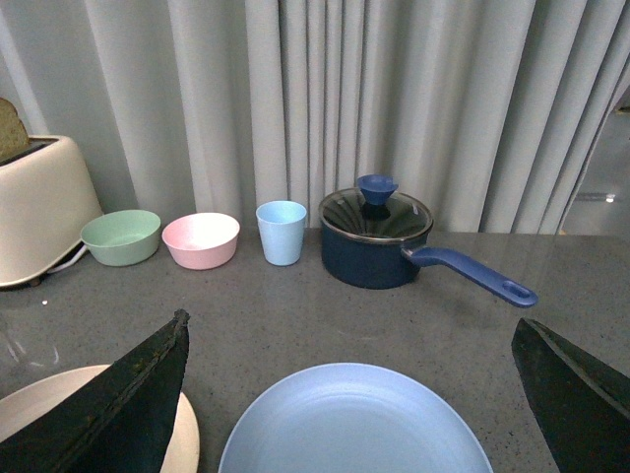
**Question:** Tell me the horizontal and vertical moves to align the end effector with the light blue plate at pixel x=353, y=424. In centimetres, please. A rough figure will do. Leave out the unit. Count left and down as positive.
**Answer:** -3, 27

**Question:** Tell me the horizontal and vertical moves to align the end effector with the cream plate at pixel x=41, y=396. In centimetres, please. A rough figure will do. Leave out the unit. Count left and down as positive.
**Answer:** 27, 24

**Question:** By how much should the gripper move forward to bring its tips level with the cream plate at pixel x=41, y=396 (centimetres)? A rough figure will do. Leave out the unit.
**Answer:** 17

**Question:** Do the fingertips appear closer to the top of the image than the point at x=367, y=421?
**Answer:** yes

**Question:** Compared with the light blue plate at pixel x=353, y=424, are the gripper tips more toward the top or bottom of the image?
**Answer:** top

